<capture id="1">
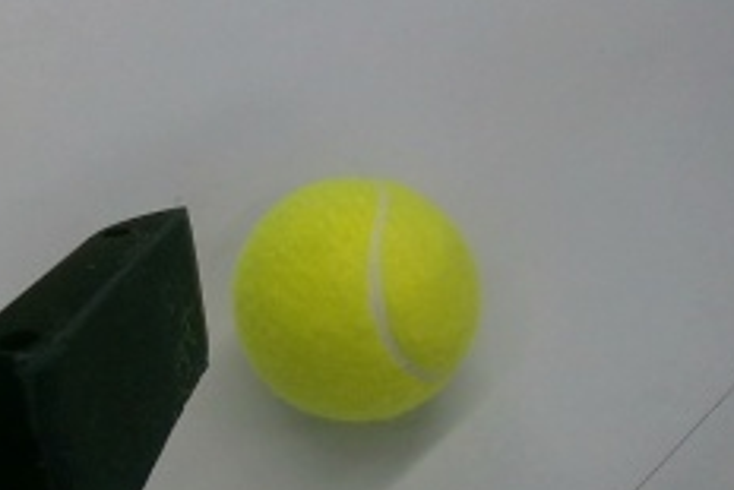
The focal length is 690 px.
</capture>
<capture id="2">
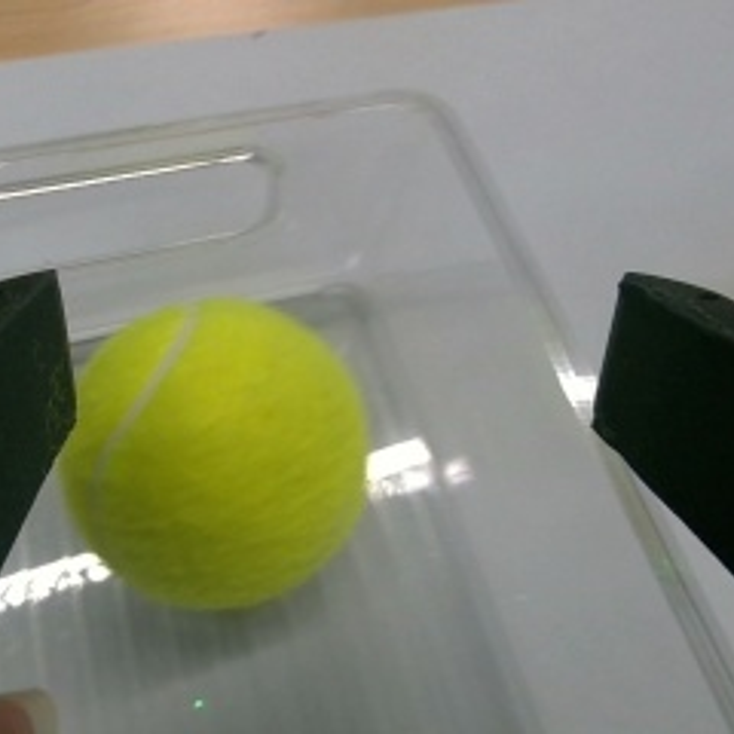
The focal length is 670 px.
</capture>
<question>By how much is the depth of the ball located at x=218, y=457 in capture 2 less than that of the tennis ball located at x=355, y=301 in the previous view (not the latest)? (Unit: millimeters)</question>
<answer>41 mm.</answer>
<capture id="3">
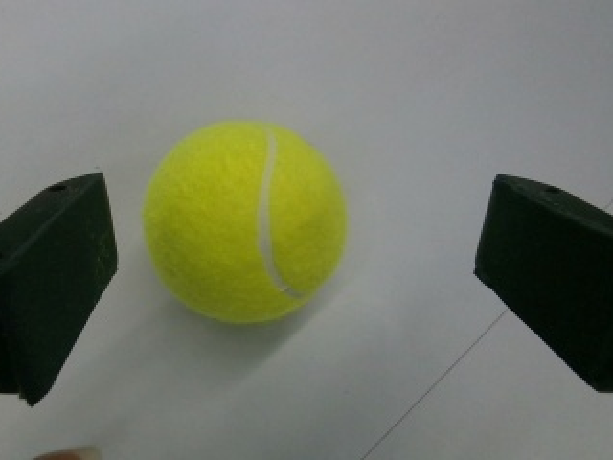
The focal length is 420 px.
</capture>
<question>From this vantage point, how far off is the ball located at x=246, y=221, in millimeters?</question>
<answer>About 109 mm.</answer>
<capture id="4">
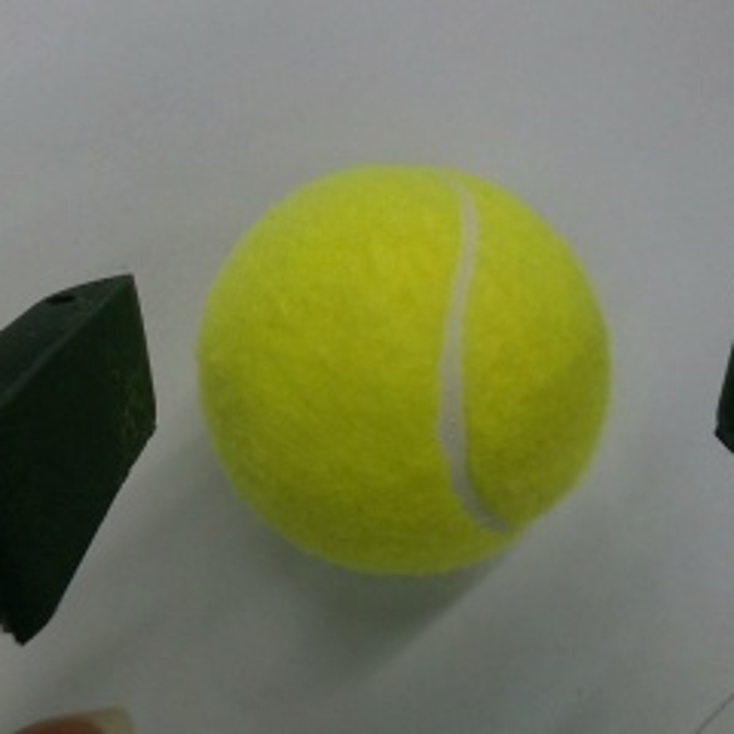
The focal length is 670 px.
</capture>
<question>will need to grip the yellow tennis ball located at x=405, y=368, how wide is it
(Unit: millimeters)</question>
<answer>About 59 mm.</answer>
